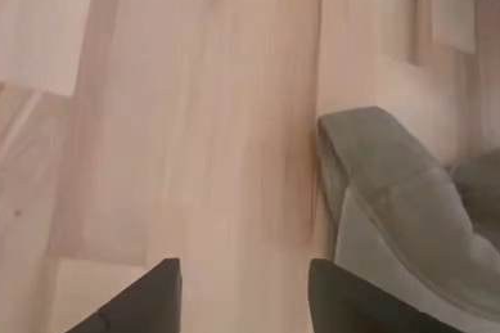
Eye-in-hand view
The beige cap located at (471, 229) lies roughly 0.136 m from the fingertips.
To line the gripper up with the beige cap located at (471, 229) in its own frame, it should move 0.108 m right and 0.022 m down.
